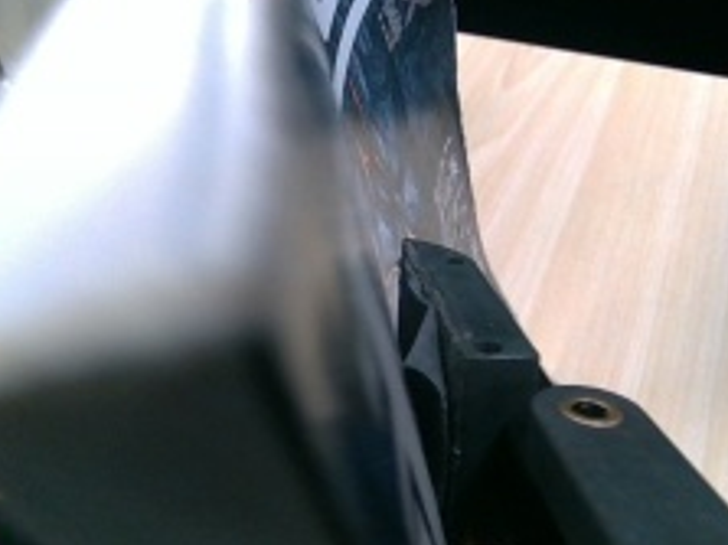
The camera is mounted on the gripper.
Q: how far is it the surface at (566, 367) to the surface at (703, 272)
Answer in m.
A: The distance is about 0.093 m.
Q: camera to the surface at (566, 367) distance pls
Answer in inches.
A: 12.8 in.
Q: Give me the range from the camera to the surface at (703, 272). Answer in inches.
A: It's 14.2 in away.
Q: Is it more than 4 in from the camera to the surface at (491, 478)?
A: Nope
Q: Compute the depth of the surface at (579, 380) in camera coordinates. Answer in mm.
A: It's about 320 mm away.
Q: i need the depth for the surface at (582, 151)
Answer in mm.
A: Approximately 426 mm.
